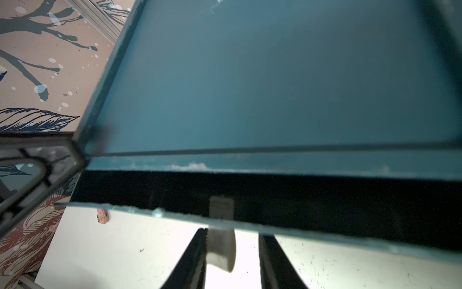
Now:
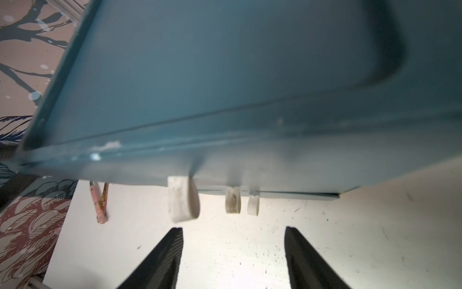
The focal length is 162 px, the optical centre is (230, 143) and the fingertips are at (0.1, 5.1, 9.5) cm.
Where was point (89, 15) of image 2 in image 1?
[131, 25]
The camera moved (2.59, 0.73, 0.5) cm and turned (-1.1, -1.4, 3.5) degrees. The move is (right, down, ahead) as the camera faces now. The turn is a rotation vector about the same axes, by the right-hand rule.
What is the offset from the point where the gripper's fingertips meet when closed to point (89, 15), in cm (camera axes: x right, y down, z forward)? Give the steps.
Same point in image 1: (131, 25)
Lens distortion: small
Without the rotation = (131, 25) rotated by (1.1, 1.4, -3.5) degrees = (128, 28)
Shift in x = 128 - 89 = 39 px
Pixels from centre = 128 - 230 = -102 px
Depth = (focal length * move right - pixels from centre * move ahead) / shift = (162 * 2.59 - (-102) * 0.5) / 39 = (419.58 - (-51)) / 39 = 470.58 / 39 = 12.1 cm
Right of the camera ~ -10.6 cm
Down from the camera ~ -8.9 cm
From the fingertips = (right, down, depth) - fingertips = (-10.6, -8.9, 12.1) - (0.1, 5.1, 9.5) = (-10.7, -14.0, 2.6) cm
Between the fingers? no
